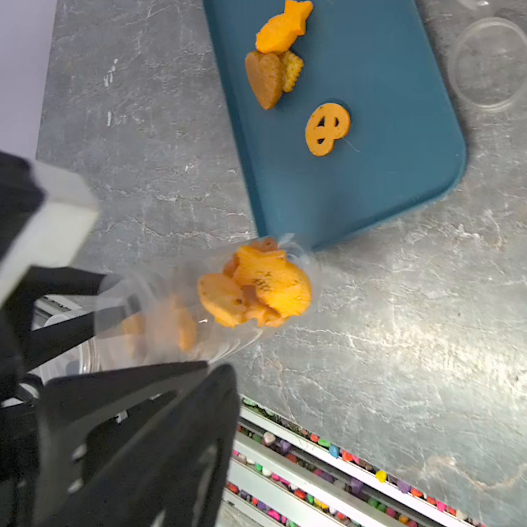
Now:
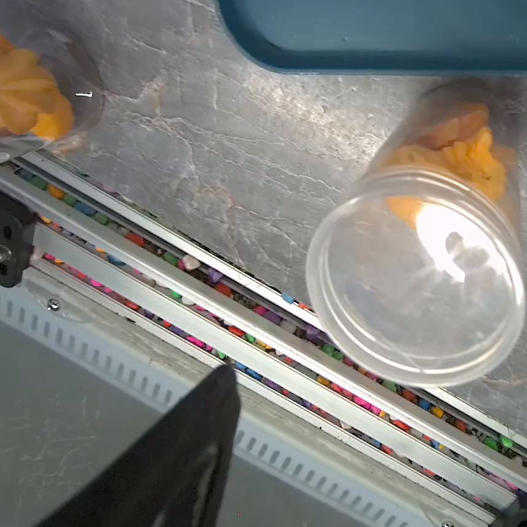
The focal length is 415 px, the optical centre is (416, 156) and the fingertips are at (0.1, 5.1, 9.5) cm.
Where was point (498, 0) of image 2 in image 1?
[386, 180]
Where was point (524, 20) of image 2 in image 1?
[402, 185]
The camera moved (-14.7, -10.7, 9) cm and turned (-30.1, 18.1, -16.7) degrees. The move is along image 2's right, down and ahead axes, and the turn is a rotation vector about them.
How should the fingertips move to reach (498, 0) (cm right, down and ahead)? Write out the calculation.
Match in image 1: (386, 180)
Lens distortion: small
With the camera's turn undone = (386, 180) rotated by (30.1, -18.1, 16.7) degrees = (262, -96)
Disparity in x = 262 - 498 = -236 px
Pixels from centre = 262 - 416 = -154 px
Depth = (focal length * move right - pixels from centre * move ahead) / disparity = (415 * (-14.7) - (-154) * 9) / (-236) = (-6100.5 - (-1386)) / (-236) = -4714.5 / (-236) = 20.0 cm
Right of the camera: about 4.0 cm
Down from the camera: about -7.0 cm
From the fingertips = (right, down, depth) - fingertips = (4.0, -7.0, 20.0) - (0.1, 5.1, 9.5) = (3.9, -12.1, 10.5) cm
Is that point where the fingertips would close? no
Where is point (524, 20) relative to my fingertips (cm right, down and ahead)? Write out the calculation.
Match in image 1: (402, 185)
Lens distortion: small
With the camera's turn undone = (402, 185) rotated by (30.1, -18.1, 16.7) degrees = (280, -81)
Disparity in x = 280 - 524 = -244 px
Pixels from centre = 280 - 416 = -136 px
Depth = (focal length * move right - pixels from centre * move ahead) / disparity = (415 * (-14.7) - (-136) * 9) / (-244) = (-6100.5 - (-1224)) / (-244) = -4876.5 / (-244) = 20.0 cm
Right of the camera: about 5.2 cm
Down from the camera: about -6.1 cm
From the fingertips = (right, down, depth) - fingertips = (5.2, -6.1, 20.0) - (0.1, 5.1, 9.5) = (5.1, -11.2, 10.5) cm
Is that point where the fingertips would close? no
